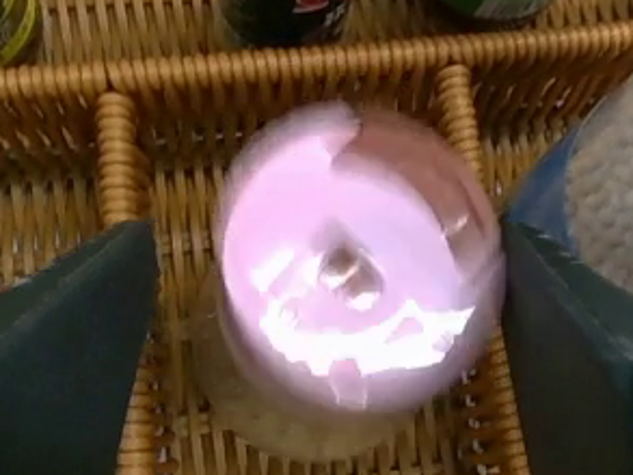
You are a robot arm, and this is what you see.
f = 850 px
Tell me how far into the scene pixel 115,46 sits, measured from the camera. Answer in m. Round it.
0.25 m.

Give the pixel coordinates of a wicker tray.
277,85

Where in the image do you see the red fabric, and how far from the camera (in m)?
Not visible.

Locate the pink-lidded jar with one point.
351,264

